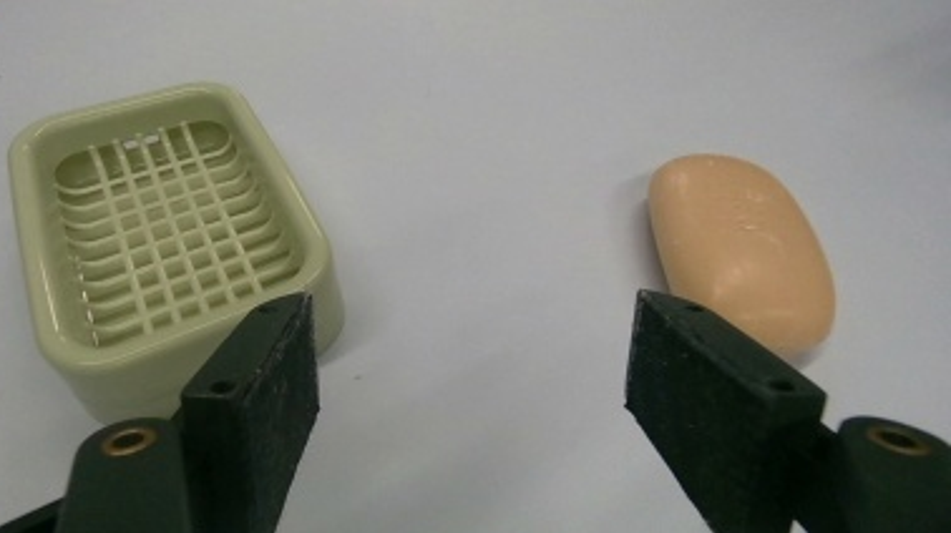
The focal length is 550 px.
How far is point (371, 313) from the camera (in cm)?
19.0
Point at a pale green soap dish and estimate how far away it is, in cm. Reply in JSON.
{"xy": [172, 235], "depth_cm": 18.5}
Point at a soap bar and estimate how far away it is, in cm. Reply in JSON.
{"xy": [745, 265], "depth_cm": 17.9}
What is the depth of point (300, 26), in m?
0.310
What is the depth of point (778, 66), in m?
0.304
